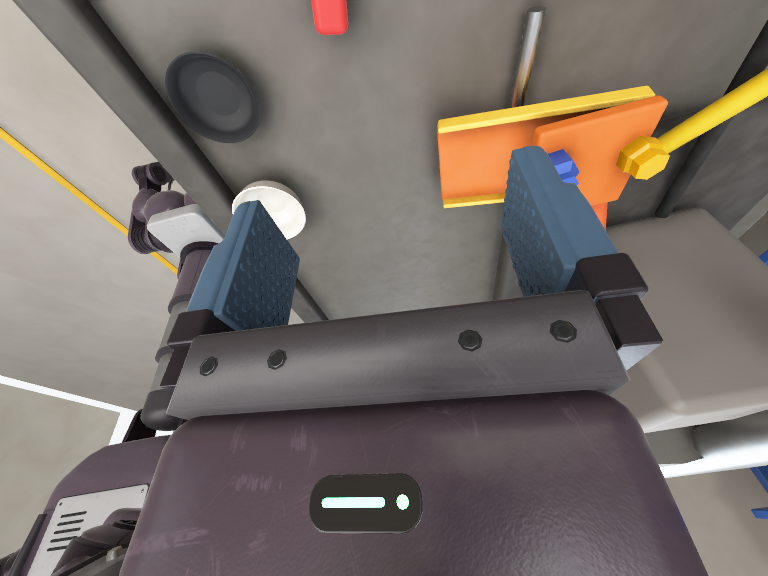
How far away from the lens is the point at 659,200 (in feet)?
1.812

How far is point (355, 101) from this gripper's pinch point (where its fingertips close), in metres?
0.355

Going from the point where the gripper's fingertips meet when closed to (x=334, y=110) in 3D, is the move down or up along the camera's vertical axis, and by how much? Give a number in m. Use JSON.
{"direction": "up", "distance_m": 0.209}

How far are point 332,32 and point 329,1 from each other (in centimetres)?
2.4

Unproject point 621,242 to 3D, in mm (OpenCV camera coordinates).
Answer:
(431, -83, 553)

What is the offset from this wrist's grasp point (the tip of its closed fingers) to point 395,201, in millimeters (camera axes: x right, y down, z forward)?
(19, -124, 419)

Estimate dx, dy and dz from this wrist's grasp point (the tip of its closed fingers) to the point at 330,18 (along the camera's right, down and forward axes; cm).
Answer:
(-5.4, -23.5, 17.3)

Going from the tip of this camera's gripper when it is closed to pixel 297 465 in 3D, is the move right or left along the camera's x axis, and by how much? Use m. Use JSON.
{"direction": "left", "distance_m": 0.017}

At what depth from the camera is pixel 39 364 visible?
8.793 feet

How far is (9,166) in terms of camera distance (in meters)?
1.309

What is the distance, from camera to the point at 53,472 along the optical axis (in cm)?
311.1

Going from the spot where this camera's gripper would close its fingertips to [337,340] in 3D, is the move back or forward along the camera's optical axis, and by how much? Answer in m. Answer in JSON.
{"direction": "back", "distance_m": 0.058}

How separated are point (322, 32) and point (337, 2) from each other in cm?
2.9

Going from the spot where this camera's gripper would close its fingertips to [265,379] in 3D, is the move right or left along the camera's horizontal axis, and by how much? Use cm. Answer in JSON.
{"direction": "left", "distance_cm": 2.7}

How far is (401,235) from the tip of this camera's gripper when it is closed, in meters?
0.497

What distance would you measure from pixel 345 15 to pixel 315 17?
3.0 centimetres

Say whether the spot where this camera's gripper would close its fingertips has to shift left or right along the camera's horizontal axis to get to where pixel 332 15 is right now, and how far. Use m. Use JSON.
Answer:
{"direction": "left", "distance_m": 0.052}

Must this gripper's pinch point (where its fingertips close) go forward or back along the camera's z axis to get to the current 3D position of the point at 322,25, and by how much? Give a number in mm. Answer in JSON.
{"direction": "forward", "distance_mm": 177}

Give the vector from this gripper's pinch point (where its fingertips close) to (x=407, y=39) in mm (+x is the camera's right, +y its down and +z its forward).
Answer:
(26, -261, 230)

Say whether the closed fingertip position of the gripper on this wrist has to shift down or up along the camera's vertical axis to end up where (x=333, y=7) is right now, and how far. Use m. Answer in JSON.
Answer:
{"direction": "up", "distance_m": 0.240}
